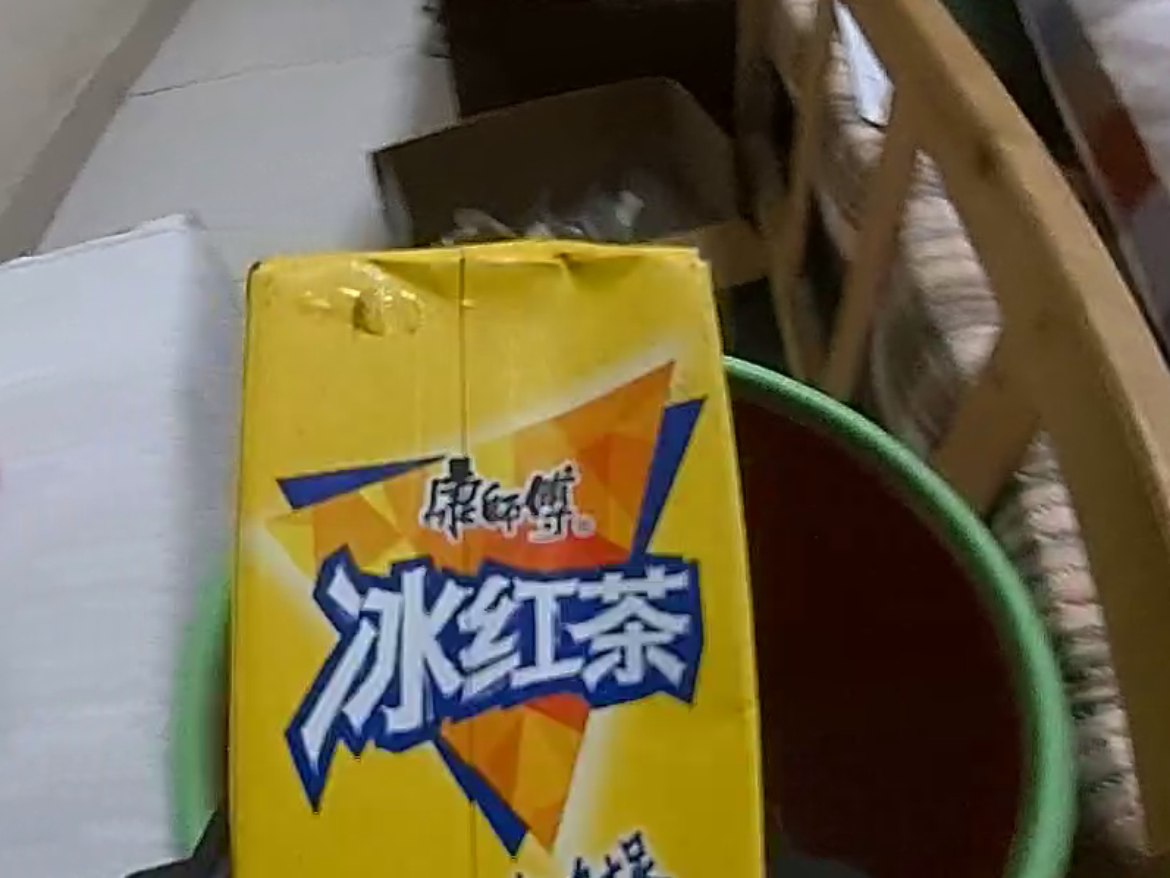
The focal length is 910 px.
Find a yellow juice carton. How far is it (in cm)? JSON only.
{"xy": [496, 759], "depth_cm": 8.9}
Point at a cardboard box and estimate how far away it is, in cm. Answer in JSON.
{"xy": [538, 156], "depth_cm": 78.2}
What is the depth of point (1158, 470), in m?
0.182
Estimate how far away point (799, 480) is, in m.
0.289
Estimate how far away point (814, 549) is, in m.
0.305
